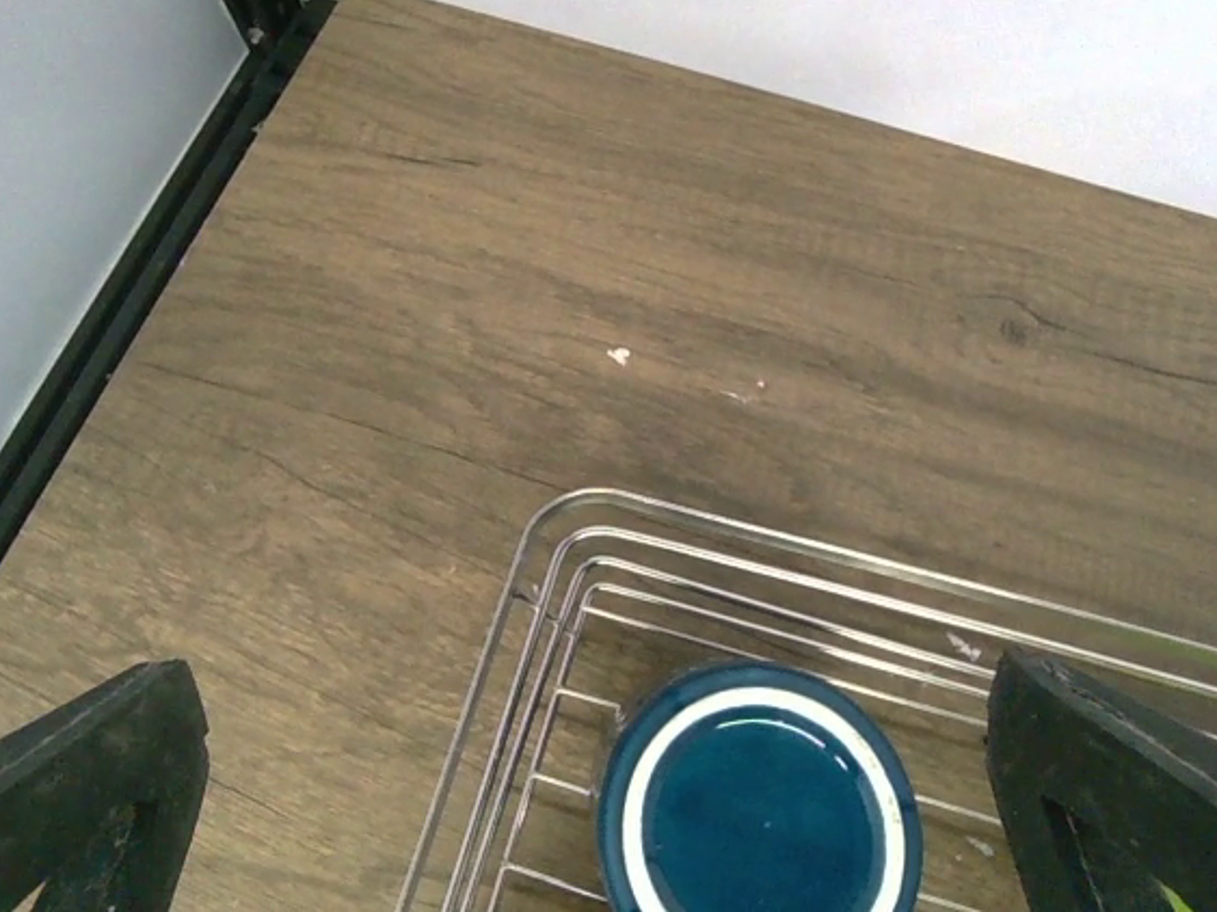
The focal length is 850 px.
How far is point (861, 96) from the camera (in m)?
0.41
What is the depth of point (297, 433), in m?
0.37
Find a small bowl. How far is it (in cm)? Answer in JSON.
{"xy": [757, 792], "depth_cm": 21.2}
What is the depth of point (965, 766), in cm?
31.8
